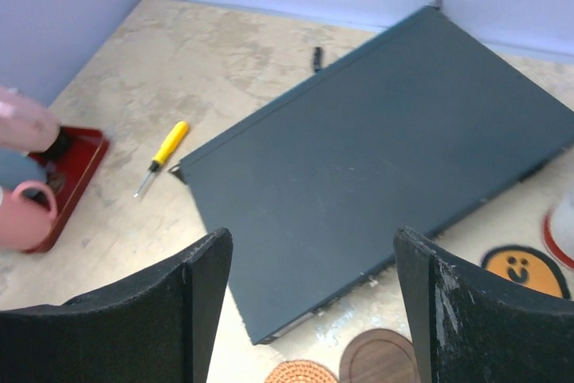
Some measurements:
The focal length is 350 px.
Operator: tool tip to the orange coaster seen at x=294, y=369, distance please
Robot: 11.7in.
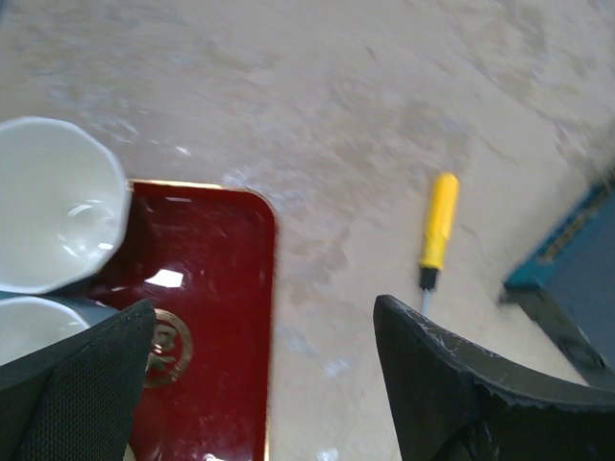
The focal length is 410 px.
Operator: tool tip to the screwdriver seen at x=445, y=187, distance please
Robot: 9.7in.
